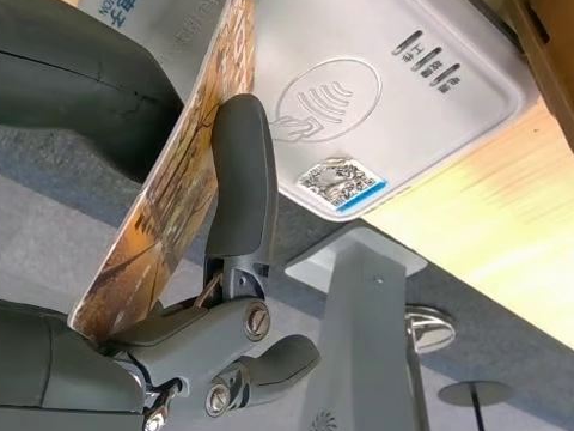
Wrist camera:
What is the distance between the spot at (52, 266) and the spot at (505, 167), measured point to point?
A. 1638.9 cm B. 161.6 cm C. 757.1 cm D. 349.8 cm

B.

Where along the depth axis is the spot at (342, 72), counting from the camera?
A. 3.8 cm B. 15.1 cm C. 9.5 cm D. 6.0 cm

B.

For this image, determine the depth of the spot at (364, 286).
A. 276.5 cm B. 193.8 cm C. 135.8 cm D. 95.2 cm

C.

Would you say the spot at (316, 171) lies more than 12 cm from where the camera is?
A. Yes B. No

A.

